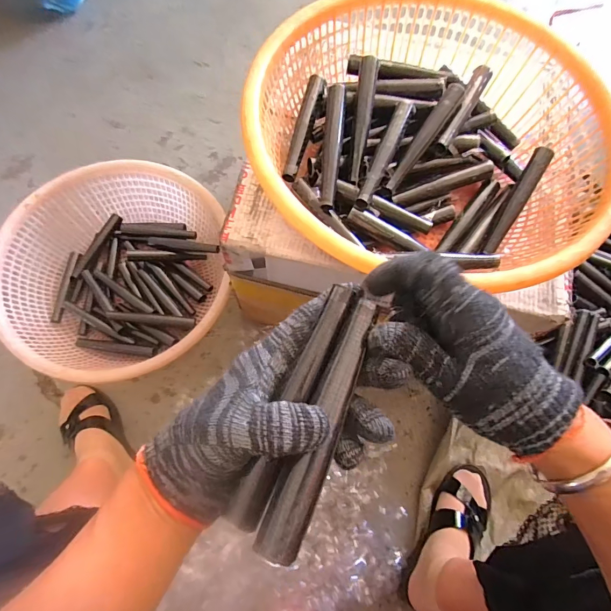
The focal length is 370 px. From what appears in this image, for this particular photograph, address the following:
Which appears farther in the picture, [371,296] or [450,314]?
[371,296]

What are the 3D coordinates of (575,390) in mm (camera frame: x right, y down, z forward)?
(150, 48, 206)

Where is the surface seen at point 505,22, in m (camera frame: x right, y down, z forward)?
(0.248, -0.349, 0.466)

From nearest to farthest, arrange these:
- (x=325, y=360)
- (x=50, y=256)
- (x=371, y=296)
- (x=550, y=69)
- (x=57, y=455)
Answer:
1. (x=325, y=360)
2. (x=371, y=296)
3. (x=550, y=69)
4. (x=57, y=455)
5. (x=50, y=256)

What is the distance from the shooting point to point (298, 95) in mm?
486

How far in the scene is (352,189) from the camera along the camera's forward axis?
1.478 ft

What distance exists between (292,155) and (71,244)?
546mm

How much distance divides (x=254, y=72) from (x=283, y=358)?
330 millimetres

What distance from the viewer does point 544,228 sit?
456 mm

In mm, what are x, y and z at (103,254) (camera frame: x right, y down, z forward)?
(-411, -102, 765)

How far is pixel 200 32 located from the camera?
102.4 centimetres

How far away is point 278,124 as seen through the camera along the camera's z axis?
47.2cm

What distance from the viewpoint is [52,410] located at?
679 mm

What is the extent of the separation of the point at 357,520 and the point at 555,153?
2.015 ft

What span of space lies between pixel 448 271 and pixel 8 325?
69.0 centimetres

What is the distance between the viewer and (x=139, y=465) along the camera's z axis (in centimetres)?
21.2

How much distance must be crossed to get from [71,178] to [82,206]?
0.188 feet

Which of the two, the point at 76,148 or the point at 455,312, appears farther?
the point at 76,148

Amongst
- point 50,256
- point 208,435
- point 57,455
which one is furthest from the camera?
point 50,256

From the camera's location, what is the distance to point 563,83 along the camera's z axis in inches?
17.71

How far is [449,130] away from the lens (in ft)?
1.50

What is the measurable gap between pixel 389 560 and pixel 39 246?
2.706ft

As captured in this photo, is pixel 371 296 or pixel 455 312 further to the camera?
pixel 371 296
